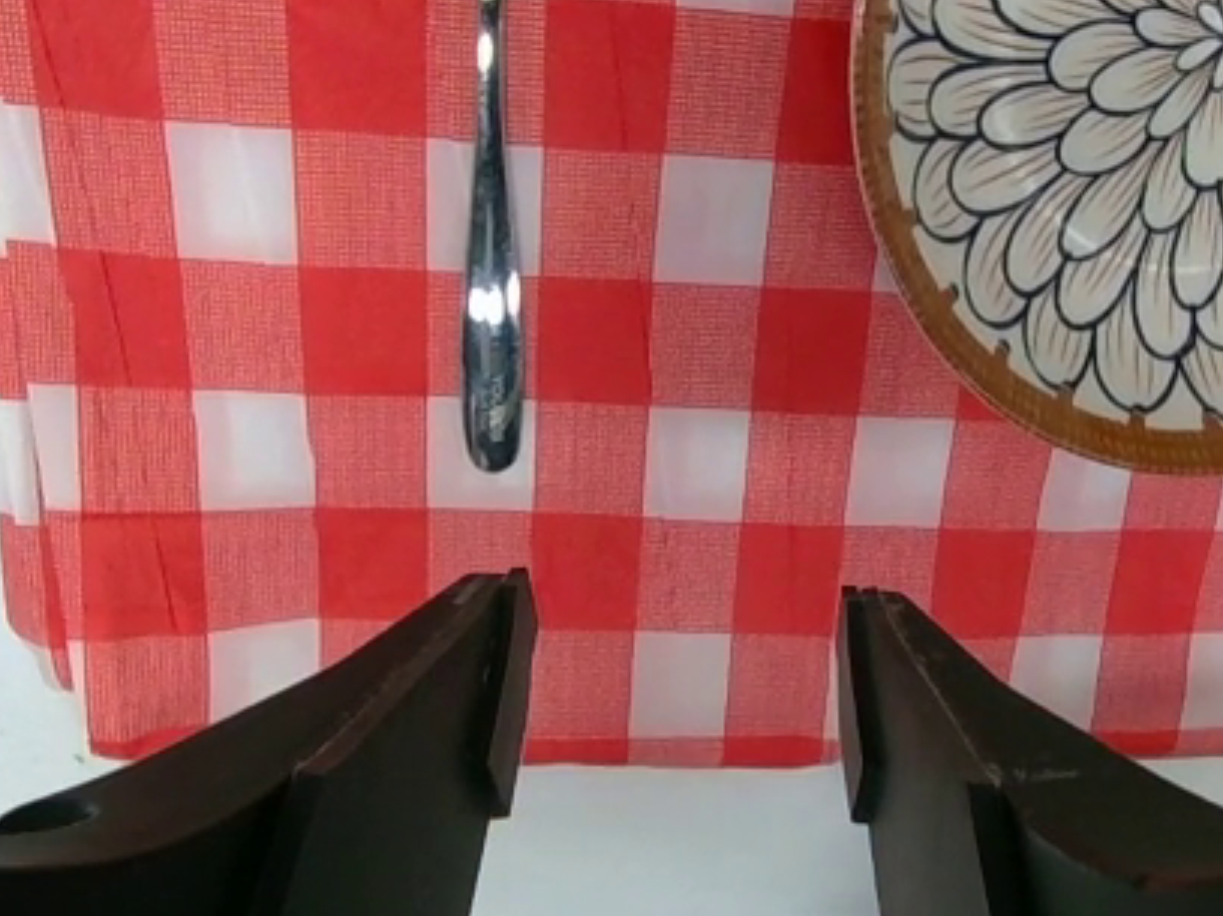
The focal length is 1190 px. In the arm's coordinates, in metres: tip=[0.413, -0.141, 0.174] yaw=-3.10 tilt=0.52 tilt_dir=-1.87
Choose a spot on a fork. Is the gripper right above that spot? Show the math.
Fork: at (488, 136)
Going straight down, the gripper lands at: (585, 304)
Error right in the image ≈ -0.020 m
Error up in the image ≈ 0.041 m
Image right, in the arm's axes = (cos(yaw), sin(yaw)) = (cos(-3.10), sin(-3.10)) = (-0.999, -0.042)
Image up, in the arm's axes = (-sin(yaw), cos(yaw)) = (0.042, -0.999)
Move = error right * image right + error up * image up = -0.020 * (-0.999, -0.042) + 0.041 * (0.042, -0.999) = (0.022, -0.040) m
Goal = tip + move = (0.413, -0.141) + (0.022, -0.040) = (0.435, -0.181) m
Distance to move = sqrt(0.022^2 + (-0.040)^2) = 0.046 m
Lined up (within 0.02 m)? 0.046 >= 0.02, so no
